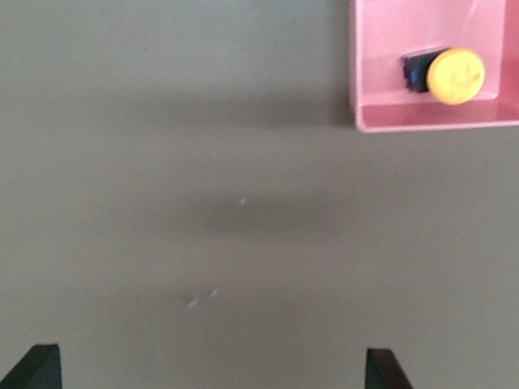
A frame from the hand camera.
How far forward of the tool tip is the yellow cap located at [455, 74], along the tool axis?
around 21.0 cm
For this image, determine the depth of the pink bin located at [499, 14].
around 42.7 cm
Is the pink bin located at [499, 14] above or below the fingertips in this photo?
above
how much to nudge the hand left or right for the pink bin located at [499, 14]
21.9 cm right
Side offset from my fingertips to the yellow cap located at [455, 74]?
15.5 cm right
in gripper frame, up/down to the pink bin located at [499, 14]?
16.0 cm up
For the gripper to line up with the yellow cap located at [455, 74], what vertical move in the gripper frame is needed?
10.5 cm up
